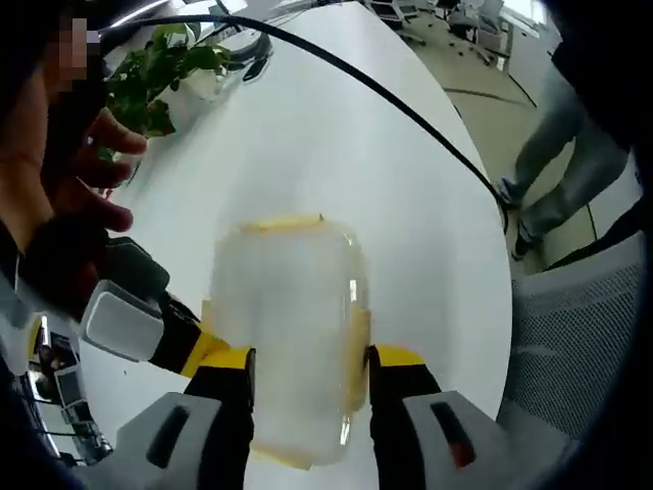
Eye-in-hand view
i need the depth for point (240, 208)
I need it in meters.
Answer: 0.257 m
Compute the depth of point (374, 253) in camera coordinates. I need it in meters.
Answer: 0.196 m
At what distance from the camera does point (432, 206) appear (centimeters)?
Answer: 19.3 cm
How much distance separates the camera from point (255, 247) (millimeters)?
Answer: 234 mm
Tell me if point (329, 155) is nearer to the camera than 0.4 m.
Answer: Yes
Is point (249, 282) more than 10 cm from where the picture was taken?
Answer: Yes
